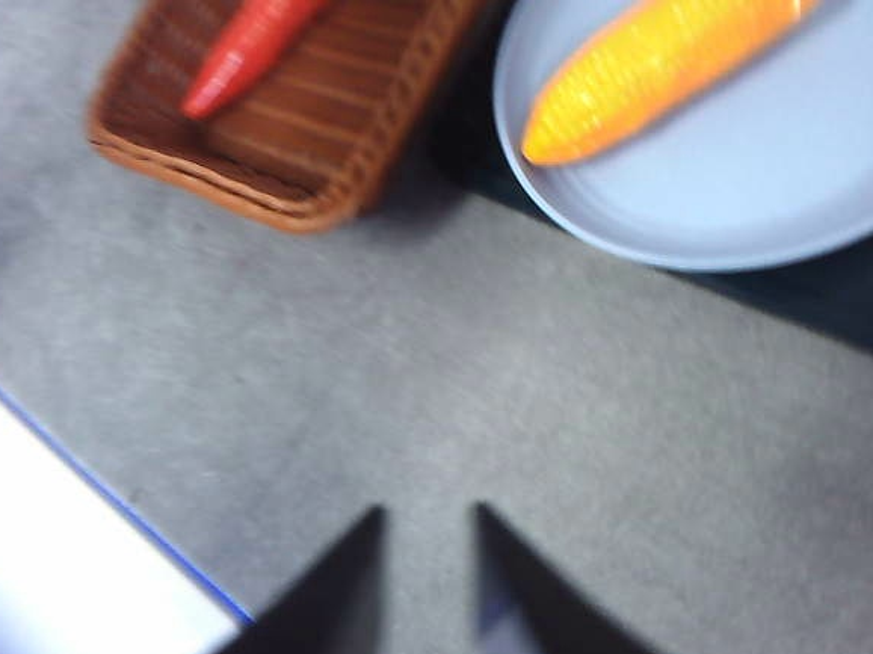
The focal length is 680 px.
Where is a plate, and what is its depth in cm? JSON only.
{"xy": [746, 182], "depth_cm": 28.3}
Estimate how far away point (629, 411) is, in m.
0.284
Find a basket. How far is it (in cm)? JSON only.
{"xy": [310, 144], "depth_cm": 36.7}
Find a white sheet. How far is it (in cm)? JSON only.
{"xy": [37, 561], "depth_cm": 38.4}
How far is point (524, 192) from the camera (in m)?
0.322
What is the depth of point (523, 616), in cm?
8.1
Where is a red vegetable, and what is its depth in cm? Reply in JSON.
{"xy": [240, 62], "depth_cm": 37.3}
